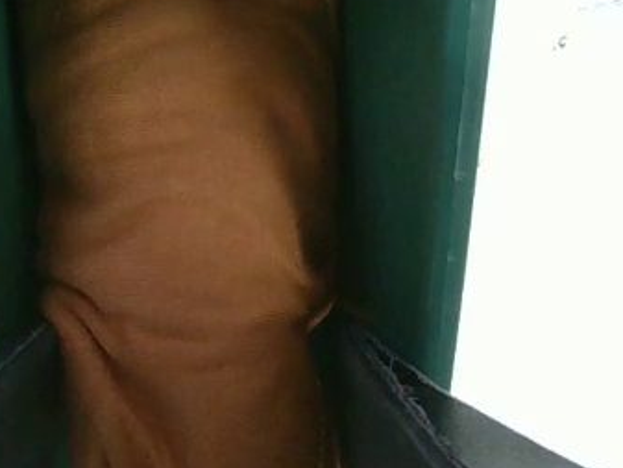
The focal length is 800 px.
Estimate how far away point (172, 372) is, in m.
0.128
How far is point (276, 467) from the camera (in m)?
0.130
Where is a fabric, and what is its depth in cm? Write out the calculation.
Position in the image: (178, 65)
Edge pixels: (45, 275), (333, 261)
Size in the image = sqrt((333 - 45)**2 + (275 - 261)**2) = 288 px
Physical size ~ 4.9 cm
Depth = focal length * physical size / size in the image = 800 * 4.9 / 288 = 13.6 cm
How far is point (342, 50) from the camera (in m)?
0.135
